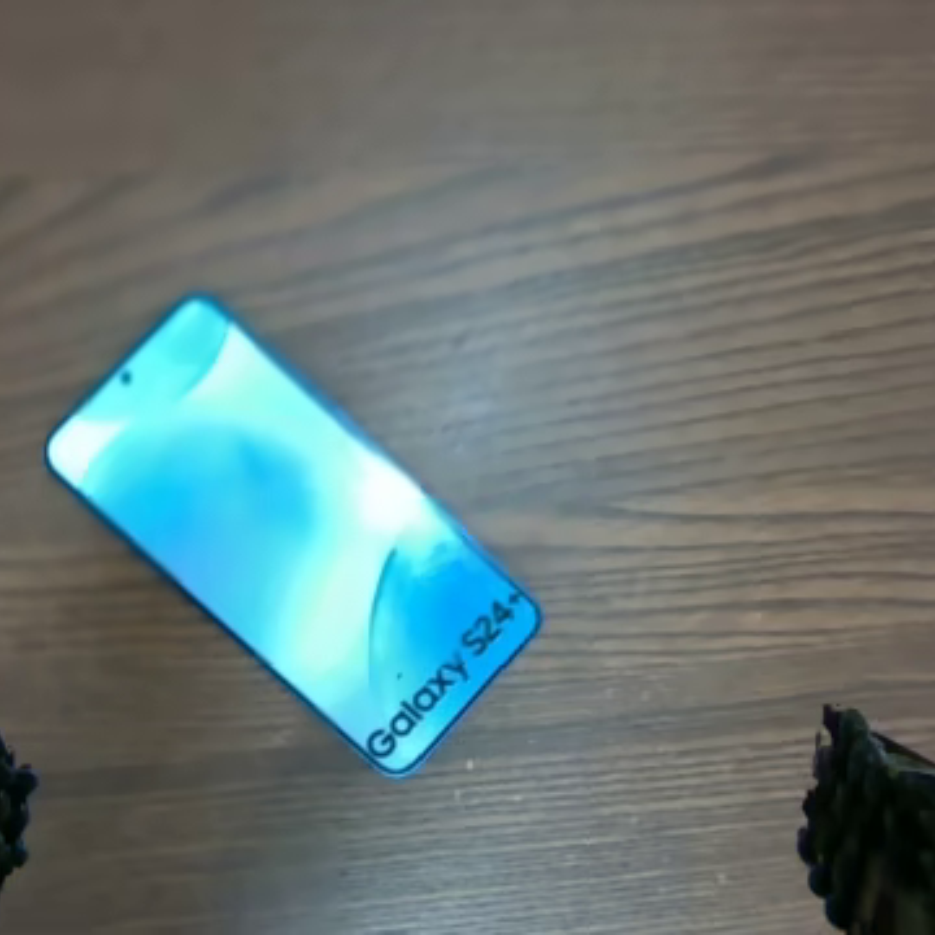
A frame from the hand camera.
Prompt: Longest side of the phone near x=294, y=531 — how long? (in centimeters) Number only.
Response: 16

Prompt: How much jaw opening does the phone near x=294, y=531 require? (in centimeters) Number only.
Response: 7

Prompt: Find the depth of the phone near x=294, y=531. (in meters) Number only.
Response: 0.27

